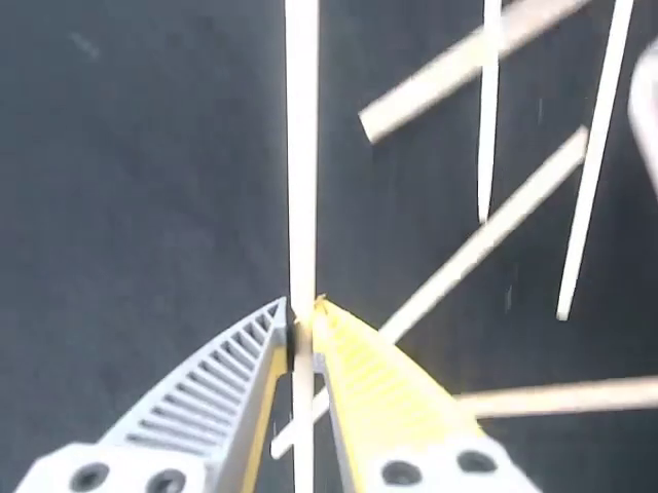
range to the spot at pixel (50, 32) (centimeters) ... 24.9
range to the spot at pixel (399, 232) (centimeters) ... 22.2
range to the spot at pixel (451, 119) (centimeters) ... 21.8
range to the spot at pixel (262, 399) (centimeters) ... 10.3
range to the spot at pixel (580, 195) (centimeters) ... 20.9
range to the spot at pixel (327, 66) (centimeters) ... 22.7
